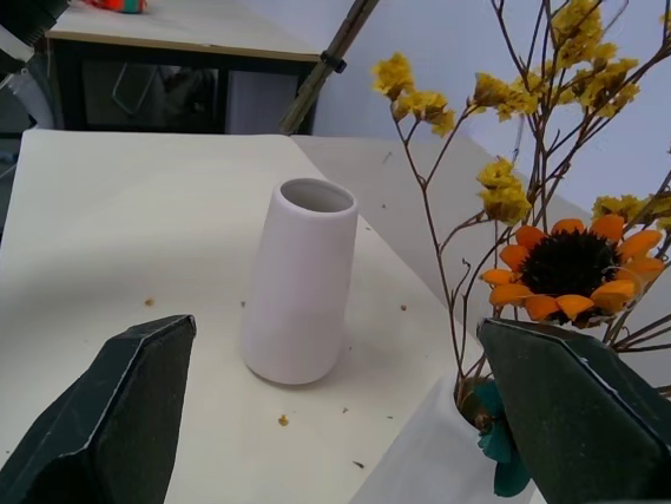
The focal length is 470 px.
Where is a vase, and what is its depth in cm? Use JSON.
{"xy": [291, 329], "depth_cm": 31.6}
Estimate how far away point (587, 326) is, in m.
0.125
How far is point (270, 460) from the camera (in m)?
0.299
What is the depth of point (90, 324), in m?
0.372
